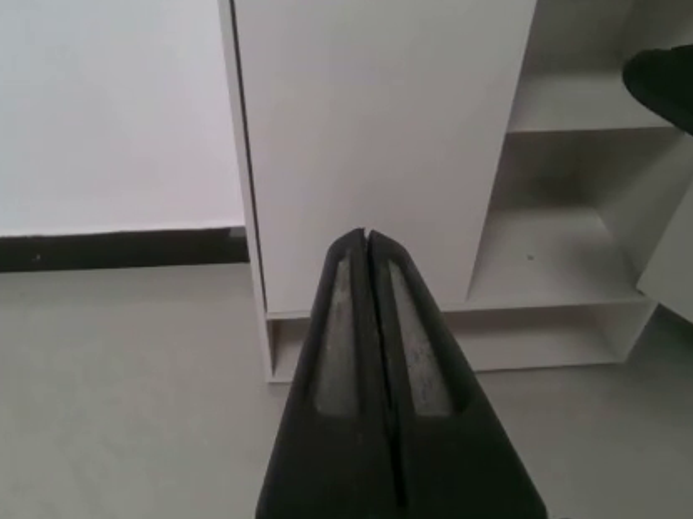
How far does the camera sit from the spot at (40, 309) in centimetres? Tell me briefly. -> 66.8 cm.
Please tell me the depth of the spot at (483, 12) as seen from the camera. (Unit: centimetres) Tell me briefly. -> Roughly 38.5 cm.
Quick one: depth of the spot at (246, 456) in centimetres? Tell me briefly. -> 54.9 cm from the camera.
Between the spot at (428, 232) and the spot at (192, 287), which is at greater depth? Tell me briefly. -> the spot at (192, 287)
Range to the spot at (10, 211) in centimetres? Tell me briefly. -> Estimated at 66.3 cm.
